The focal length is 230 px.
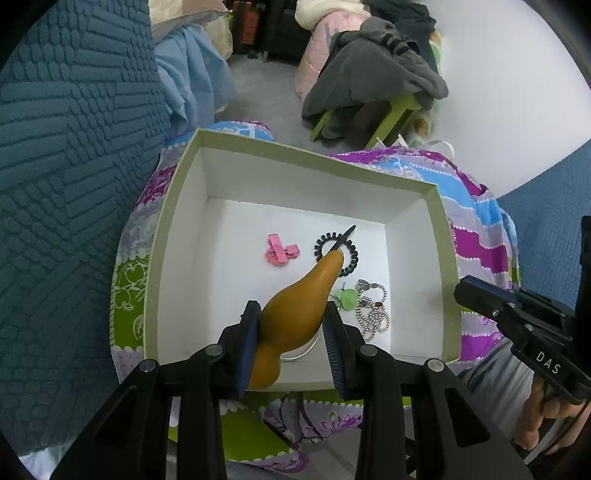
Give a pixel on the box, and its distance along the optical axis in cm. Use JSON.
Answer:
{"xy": [162, 236], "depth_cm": 13.2}

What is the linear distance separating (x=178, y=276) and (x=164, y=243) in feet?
0.133

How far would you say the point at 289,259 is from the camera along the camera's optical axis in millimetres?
253

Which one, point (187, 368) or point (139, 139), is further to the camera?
point (139, 139)

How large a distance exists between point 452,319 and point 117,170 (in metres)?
0.332

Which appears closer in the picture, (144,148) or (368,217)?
(144,148)

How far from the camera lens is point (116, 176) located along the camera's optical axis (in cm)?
15.1

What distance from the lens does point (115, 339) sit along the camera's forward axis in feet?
0.358

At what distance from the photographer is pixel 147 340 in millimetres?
103

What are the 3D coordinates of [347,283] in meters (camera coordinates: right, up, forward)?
(0.067, -0.042, 0.260)

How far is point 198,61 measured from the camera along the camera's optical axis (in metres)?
0.283

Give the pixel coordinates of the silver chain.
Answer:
(373, 314)

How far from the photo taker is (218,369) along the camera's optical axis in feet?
0.229

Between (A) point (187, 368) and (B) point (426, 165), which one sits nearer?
(A) point (187, 368)

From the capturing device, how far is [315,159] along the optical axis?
17.7 centimetres

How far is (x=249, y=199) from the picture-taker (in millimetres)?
256

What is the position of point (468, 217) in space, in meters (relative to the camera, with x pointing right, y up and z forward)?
(0.378, 0.065, 0.373)

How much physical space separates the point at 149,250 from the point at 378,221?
26.9cm

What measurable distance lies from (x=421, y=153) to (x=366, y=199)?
32.4cm
